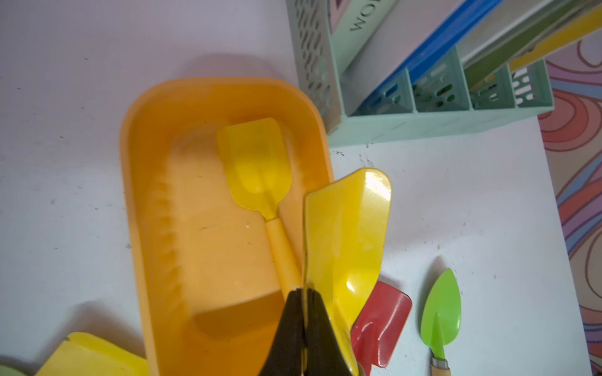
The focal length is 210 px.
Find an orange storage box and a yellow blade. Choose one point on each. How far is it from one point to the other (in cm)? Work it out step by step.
Orange storage box: at (210, 295), depth ≈ 21.4 cm
Yellow blade: at (251, 146), depth ≈ 21.3 cm
Difference across the image ≈ 14.8 cm
Depth difference = 21.4 − 21.3 = 0.1 cm
Distance = √(difference across the image² + depth difference²) = √(14.8² + 0.1²) = 14.8 cm
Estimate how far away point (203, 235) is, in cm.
21.8
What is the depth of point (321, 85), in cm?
21.1
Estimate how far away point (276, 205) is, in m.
0.231
